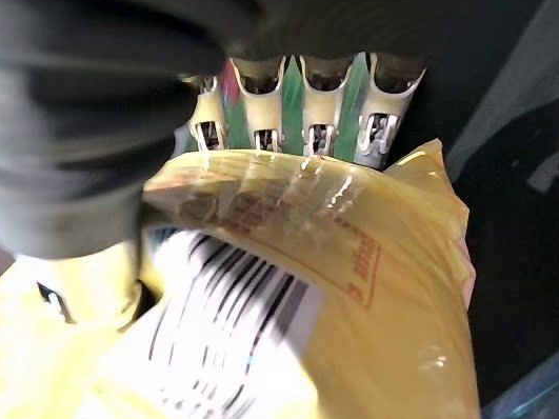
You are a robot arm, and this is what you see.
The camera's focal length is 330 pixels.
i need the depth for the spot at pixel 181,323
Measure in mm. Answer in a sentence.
The spot at pixel 181,323 has a depth from the camera of 65 mm.
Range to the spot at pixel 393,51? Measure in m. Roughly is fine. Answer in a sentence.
The spot at pixel 393,51 is at a depth of 0.08 m.
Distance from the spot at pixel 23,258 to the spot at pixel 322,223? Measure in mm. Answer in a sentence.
As the crow flies, the spot at pixel 322,223 to the spot at pixel 23,258 is 69 mm.
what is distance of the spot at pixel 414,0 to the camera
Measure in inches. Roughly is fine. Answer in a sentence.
The camera is separated from the spot at pixel 414,0 by 3 in.
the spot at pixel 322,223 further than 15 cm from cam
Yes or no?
No
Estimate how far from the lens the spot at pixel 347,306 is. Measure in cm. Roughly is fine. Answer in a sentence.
From the lens, the spot at pixel 347,306 is about 7 cm away.
